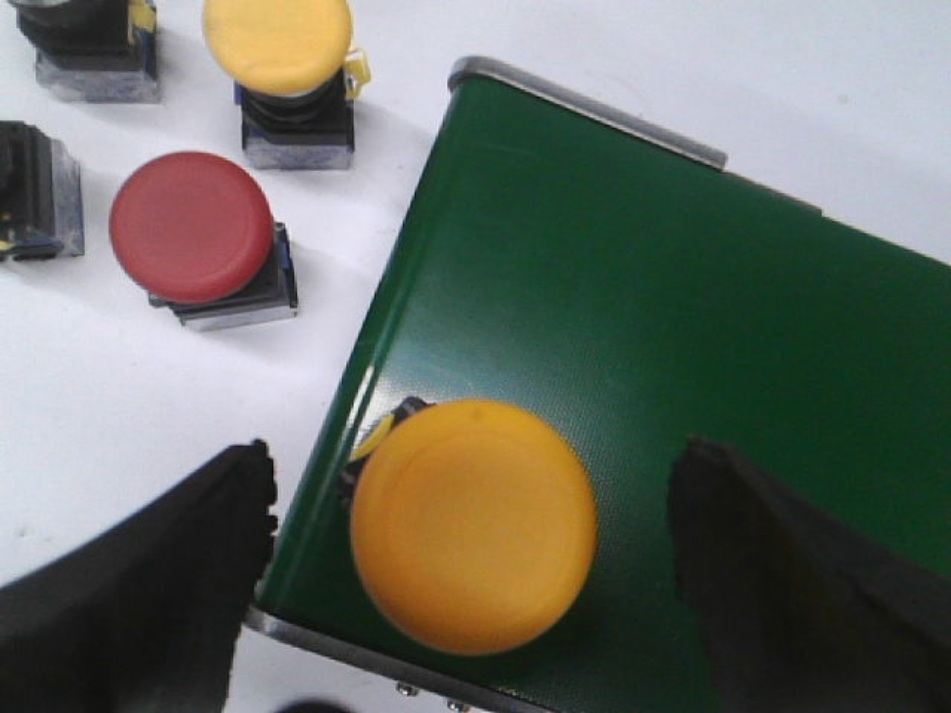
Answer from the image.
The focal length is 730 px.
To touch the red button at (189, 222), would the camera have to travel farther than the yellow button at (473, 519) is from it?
yes
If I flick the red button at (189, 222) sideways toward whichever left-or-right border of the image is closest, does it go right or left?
left
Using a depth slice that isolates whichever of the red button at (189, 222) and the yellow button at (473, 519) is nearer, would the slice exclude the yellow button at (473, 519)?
no
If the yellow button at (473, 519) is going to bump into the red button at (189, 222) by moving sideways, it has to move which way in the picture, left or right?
left
